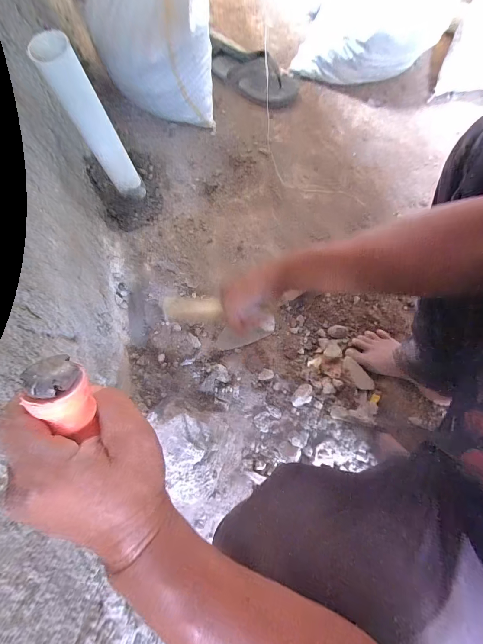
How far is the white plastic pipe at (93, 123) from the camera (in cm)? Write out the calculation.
Endpoints: (38, 33), (145, 195)
True span ≈ 36.6 cm
Span in the image = sqrt((145 - 38)^2 + (195 - 33)^2) = 194 px
Focal length ≈ 280 px
Depth = focal length * true span / span in the image = 280 * 36.6 / 194 = 52.8 cm
